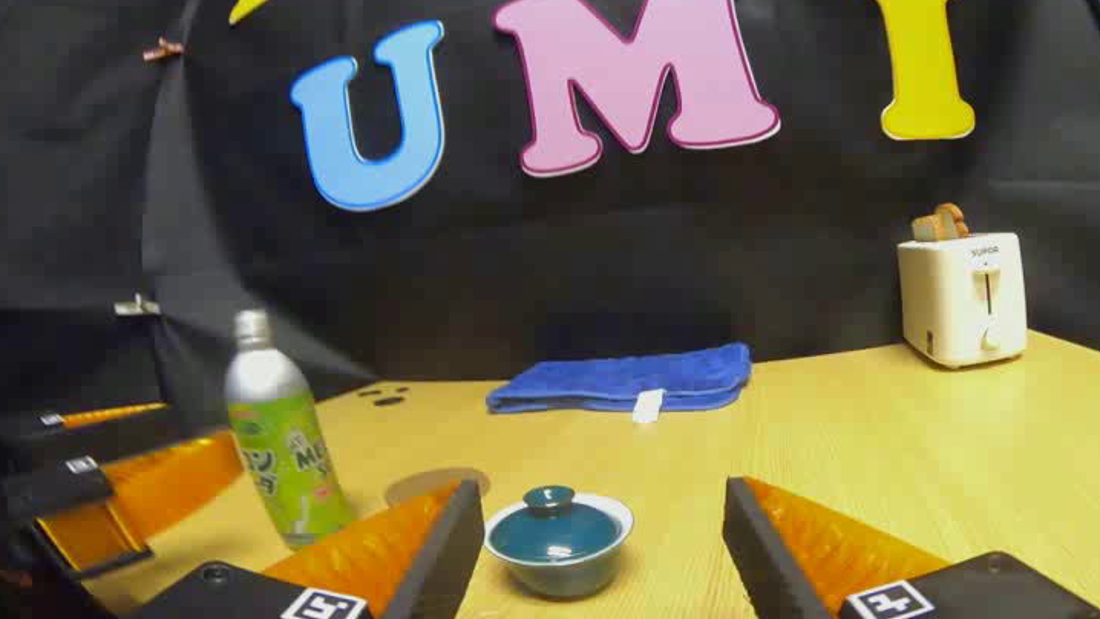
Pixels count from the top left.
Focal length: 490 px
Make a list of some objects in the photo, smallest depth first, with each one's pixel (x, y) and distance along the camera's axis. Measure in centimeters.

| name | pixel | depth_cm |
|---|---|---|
| teal lidded bowl | [558, 541] | 20.8 |
| green bottle | [273, 419] | 24.6 |
| white toaster | [964, 298] | 45.7 |
| blue towel | [703, 379] | 62.7 |
| blue letter U | [342, 175] | 76.7 |

